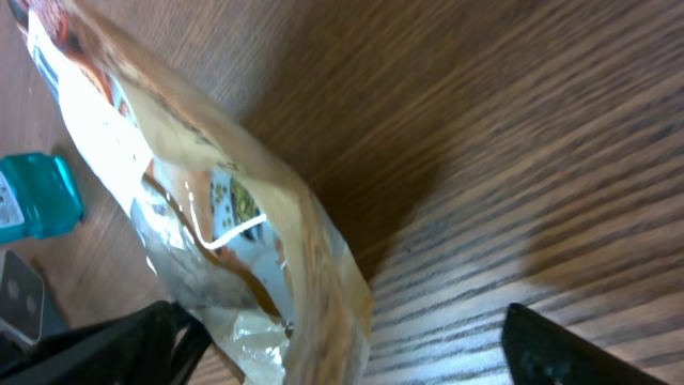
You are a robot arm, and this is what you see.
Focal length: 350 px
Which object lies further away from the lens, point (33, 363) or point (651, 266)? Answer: point (33, 363)
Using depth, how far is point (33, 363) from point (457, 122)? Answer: 203 mm
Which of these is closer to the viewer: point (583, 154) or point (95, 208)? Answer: point (583, 154)
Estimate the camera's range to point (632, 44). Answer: 79 mm
